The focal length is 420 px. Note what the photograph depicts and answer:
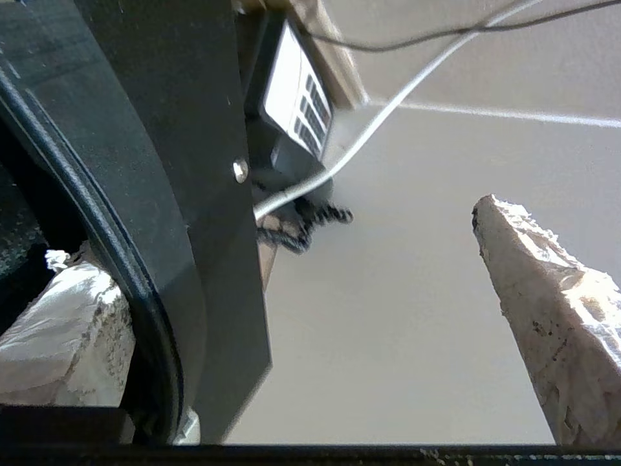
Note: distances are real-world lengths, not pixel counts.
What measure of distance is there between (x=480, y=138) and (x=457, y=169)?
41 millimetres

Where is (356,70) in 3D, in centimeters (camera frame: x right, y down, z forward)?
(5.0, -17.9, 46.3)

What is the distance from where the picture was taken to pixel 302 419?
49.1cm

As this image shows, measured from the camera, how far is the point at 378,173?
1.587ft

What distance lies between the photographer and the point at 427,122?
0.474 metres

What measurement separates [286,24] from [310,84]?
8.1 cm

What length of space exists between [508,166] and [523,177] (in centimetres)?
1.9

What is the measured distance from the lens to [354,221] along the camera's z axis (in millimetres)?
486

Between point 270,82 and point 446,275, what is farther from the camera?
point 446,275

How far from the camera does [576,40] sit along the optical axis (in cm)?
34.2

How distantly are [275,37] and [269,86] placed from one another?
3.9cm

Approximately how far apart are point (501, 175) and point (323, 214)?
0.191 metres

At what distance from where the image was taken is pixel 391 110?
0.488m

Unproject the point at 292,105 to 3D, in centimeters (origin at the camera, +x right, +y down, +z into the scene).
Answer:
(-1.7, -11.5, 37.4)

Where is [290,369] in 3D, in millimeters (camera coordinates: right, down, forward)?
(-25, 164, 502)

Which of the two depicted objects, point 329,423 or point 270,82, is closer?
point 270,82

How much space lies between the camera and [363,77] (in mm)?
472

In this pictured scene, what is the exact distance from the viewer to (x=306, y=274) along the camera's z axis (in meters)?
0.501

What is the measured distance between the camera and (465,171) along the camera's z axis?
0.453 m

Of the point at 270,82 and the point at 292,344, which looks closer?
the point at 270,82

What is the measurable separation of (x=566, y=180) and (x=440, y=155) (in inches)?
4.83
